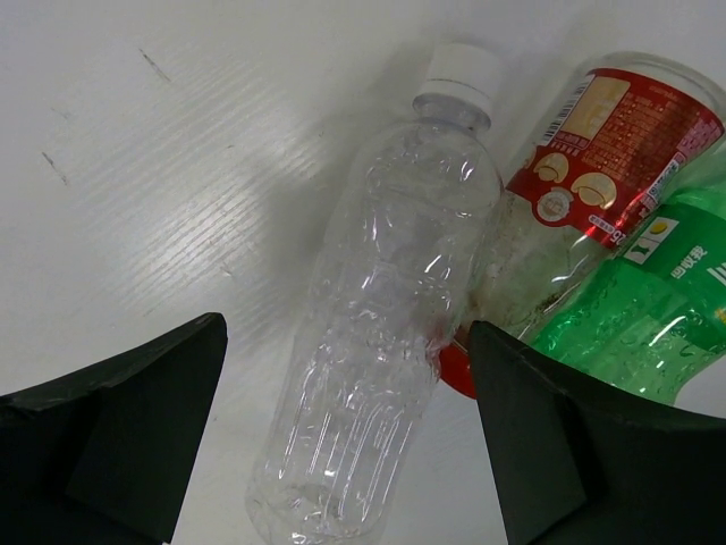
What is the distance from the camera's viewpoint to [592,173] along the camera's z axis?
16.1cm

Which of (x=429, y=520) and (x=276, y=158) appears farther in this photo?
(x=429, y=520)

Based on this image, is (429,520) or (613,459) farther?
(429,520)

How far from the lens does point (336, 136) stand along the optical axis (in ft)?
0.640

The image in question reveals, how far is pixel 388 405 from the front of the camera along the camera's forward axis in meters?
0.176

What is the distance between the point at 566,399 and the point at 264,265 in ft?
0.515

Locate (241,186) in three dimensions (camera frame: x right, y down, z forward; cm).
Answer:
(-5.5, -4.0, 19.9)

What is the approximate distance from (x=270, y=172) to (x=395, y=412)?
0.380 feet

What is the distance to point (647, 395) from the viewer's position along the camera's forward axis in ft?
0.594

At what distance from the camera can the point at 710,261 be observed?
0.164 meters

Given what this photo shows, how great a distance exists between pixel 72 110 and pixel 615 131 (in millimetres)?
216

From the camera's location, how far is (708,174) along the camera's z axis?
184mm

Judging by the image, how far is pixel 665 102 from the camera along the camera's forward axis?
15.1 cm

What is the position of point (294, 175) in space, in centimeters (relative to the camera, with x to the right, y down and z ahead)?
(-3.1, -4.5, 19.9)

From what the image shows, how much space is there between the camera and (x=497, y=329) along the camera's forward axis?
0.419 ft

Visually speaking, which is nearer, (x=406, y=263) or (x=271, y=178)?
(x=406, y=263)

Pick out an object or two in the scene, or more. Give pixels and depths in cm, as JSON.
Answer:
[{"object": "green bottle", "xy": [636, 318], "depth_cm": 17.8}, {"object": "small red-labelled bottle", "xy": [589, 147], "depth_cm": 16.2}]

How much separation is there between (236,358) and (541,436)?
16.8 centimetres
